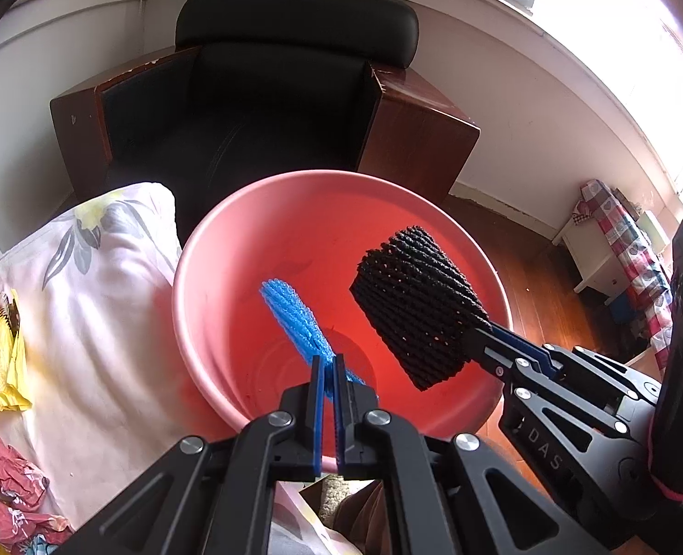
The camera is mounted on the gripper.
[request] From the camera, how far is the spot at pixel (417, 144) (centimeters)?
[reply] 42 cm
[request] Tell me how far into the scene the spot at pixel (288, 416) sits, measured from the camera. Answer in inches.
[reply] 3 in
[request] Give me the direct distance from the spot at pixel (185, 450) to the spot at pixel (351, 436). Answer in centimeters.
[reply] 5 cm
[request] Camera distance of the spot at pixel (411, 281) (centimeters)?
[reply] 17 cm
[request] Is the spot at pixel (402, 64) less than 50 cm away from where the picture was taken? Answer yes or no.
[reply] No
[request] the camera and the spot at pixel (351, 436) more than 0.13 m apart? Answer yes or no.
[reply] No
